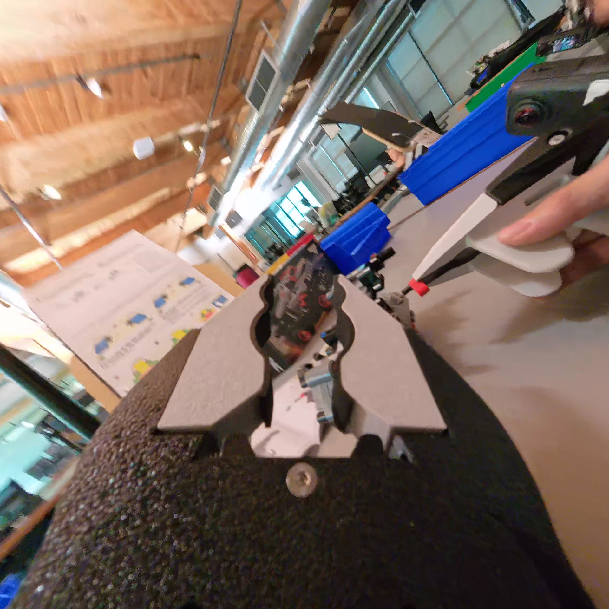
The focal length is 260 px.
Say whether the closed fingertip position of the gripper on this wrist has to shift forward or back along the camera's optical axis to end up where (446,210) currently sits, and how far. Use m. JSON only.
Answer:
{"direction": "forward", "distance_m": 0.373}

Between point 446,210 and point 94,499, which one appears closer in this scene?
point 94,499

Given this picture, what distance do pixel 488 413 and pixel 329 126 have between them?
4.248 meters

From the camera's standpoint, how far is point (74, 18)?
1940 mm

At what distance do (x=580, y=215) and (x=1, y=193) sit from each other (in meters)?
3.654

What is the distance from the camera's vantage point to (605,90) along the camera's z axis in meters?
0.159

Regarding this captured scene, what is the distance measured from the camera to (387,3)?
436.2cm

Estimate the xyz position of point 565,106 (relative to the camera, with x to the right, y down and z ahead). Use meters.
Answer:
(0.182, -0.138, 0.178)

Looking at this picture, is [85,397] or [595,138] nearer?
[595,138]

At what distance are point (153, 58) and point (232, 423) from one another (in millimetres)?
4363

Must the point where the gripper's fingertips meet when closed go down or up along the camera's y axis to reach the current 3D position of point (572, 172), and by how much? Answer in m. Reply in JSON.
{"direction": "up", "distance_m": 0.061}

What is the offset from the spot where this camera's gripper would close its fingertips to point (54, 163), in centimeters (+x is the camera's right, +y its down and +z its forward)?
(-264.7, -147.2, 254.8)

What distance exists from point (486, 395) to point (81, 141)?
13.854ft

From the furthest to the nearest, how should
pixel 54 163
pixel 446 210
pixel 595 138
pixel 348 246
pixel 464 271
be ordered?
pixel 54 163 > pixel 348 246 > pixel 446 210 > pixel 464 271 > pixel 595 138

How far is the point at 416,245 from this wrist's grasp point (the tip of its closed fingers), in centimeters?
41.3

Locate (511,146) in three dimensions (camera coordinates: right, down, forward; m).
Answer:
(0.420, -0.320, 0.518)

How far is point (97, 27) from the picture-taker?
6.621ft

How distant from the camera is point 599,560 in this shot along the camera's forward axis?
3.63 inches

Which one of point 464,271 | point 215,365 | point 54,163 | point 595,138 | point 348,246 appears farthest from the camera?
point 54,163

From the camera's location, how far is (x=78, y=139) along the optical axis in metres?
2.865

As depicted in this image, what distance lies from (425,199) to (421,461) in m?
0.738

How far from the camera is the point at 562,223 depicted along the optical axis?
0.133 meters

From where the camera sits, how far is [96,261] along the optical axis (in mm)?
625

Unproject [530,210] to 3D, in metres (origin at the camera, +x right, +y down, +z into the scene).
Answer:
(0.135, -0.056, 0.153)

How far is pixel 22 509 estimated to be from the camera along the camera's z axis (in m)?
1.225

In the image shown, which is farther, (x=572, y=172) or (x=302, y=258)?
(x=302, y=258)

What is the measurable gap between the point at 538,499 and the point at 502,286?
238 mm
